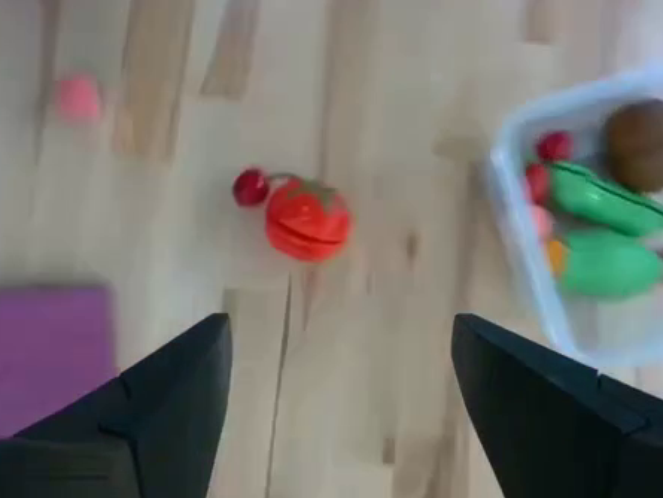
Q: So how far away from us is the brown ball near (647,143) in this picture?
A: 339 millimeters.
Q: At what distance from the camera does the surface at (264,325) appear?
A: 338 millimeters.
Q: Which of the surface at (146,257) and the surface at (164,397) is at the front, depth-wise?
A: The surface at (164,397).
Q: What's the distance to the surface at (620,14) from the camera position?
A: 387 millimeters.
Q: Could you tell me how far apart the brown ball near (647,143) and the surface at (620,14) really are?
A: 122 millimeters.
